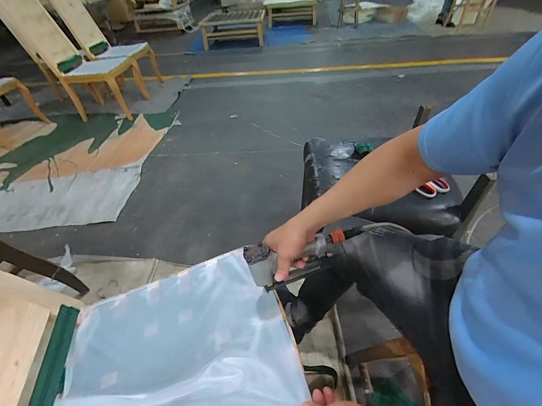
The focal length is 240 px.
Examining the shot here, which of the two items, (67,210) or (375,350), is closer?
(375,350)

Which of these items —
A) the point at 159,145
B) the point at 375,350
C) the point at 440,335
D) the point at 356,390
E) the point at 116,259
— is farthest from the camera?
the point at 159,145

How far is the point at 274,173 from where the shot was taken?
1.541 m

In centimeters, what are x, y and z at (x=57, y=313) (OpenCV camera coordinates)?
(-45.0, 23.3, 50.5)

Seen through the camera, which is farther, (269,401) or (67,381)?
(67,381)

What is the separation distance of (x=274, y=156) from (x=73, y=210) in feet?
4.188

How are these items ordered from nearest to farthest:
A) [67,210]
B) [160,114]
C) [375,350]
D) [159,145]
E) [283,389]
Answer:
[283,389]
[375,350]
[67,210]
[159,145]
[160,114]

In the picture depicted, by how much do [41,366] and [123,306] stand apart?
159 millimetres

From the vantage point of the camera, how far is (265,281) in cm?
50.3

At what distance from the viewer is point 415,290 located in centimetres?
45.0

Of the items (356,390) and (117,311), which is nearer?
(117,311)

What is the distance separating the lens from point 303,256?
50.7 centimetres

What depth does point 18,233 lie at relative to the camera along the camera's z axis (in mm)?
1306

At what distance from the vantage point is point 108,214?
4.570ft

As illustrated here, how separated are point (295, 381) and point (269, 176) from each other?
118.8 centimetres

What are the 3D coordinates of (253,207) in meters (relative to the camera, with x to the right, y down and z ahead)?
(-0.099, 0.027, 1.359)

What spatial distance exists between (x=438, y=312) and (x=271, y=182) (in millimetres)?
1155

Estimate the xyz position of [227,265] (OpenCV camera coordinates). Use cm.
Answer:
(-11.5, 16.6, 64.0)

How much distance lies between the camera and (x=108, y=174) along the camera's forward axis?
163.9 centimetres

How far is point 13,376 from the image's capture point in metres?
0.393

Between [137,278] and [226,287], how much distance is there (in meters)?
0.688

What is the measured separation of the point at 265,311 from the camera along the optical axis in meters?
0.538

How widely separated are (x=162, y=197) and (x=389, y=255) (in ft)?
4.257
